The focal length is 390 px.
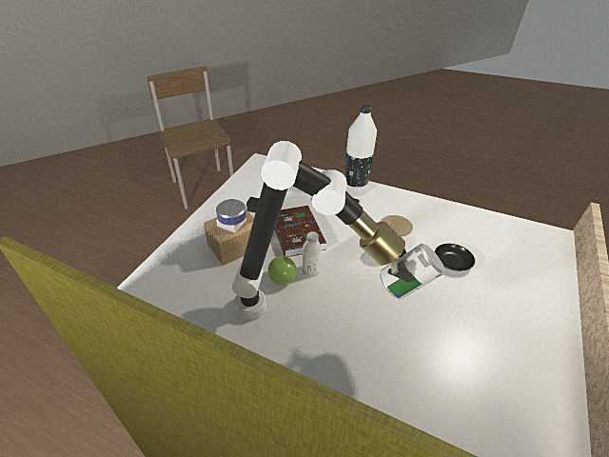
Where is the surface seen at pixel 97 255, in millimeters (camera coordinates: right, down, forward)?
(-1363, 178, 2419)

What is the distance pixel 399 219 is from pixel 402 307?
351 millimetres

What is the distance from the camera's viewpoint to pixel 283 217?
4.084 ft

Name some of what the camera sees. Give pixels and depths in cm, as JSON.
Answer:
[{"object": "bottle", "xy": [360, 152], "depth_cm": 126.9}, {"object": "can", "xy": [418, 268], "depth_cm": 79.1}, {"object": "bowl", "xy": [455, 257], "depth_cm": 117.0}, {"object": "coaster", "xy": [399, 225], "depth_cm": 127.1}]

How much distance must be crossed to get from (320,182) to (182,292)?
1.792 feet

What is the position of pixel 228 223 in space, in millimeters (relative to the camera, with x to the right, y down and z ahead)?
(-213, -15, 1063)

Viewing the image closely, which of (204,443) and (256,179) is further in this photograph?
(256,179)

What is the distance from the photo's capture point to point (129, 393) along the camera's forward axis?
3.140 ft

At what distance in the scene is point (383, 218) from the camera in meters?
1.293

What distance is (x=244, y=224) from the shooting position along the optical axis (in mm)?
1119

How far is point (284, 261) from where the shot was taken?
40.97 inches

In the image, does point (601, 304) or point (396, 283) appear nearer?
point (396, 283)

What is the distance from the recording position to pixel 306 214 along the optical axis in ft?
4.129

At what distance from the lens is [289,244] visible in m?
1.154

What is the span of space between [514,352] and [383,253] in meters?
0.438

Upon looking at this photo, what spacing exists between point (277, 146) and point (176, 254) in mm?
606

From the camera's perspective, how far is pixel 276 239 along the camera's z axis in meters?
1.210

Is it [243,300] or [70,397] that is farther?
[70,397]
